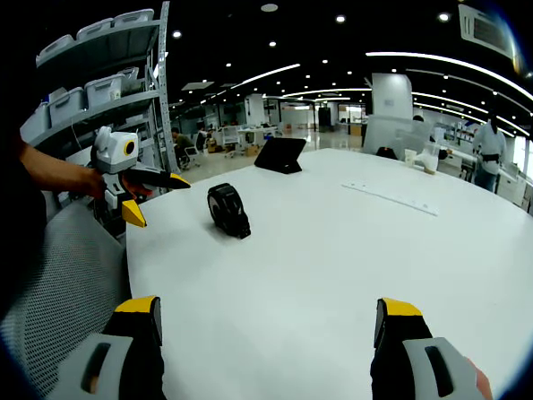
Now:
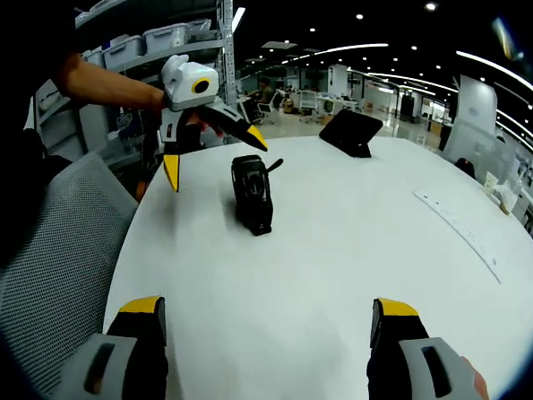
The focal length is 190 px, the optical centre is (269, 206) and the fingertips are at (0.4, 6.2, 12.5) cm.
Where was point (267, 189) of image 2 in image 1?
[240, 205]
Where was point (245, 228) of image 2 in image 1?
[230, 236]
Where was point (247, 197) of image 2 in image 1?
[229, 213]
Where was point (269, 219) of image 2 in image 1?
[247, 225]
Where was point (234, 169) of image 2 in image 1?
[212, 196]
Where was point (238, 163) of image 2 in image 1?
[214, 191]
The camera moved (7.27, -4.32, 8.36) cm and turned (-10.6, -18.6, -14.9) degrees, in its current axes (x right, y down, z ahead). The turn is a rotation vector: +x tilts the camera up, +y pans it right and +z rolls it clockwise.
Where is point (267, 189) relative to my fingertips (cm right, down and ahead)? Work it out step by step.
Same point in image 1: (240, 205)
Lens distortion: small
Corrected for the turn = (240, 205) rotated by (10.6, 18.6, 14.9) degrees = (308, 170)
Shift in x = 308 − 267 = 41 px
Pixels from centre = 308 − 269 = 39 px
Depth = (focal length × move right − pixels from centre × move ahead) ÷ shift = (190 × 7.27 − 39 × 8.36) ÷ 41 = (1381.3 − 326.04) ÷ 41 = 1055.26 ÷ 41 = 25.7 cm
Right of the camera = (x − centre x) × depth ÷ focal length = (267 − 269) × 25.7 ÷ 190 = -0.3 cm
Down from the camera = (y − centre y) × depth ÷ focal length = (189 − 206) × 25.7 ÷ 190 = -2.3 cm
Offset = (right, down, depth) − fingertips = (-0.3, -2.3, 25.7) − (0.4, 6.2, 12.5) = (-0.7, -8.5, 13.2) cm
Would closing now pinch that exact spot? no
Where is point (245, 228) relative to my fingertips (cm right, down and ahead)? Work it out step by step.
Same point in image 1: (230, 236)
Lens distortion: small
Corrected for the turn = (230, 236) rotated by (10.6, 18.6, 14.9) degrees = (290, 198)
Shift in x = 290 − 245 = 45 px
Pixels from centre = 290 − 269 = 21 px
Depth = (focal length × move right − pixels from centre × move ahead) ÷ shift = (190 × 7.27 − 21 × 8.36) ÷ 45 = (1381.3 − 175.56) ÷ 45 = 1205.74 ÷ 45 = 26.8 cm
Right of the camera = (x − centre x) × depth ÷ focal length = (245 − 269) × 26.8 ÷ 190 = -3.4 cm
Down from the camera = (y − centre y) × depth ÷ focal length = (228 − 206) × 26.8 ÷ 190 = 3.1 cm
Offset = (right, down, depth) − fingertips = (-3.4, 3.1, 26.8) − (0.4, 6.2, 12.5) = (-3.8, -3.1, 14.3) cm
Would closing now pinch that exact spot? no
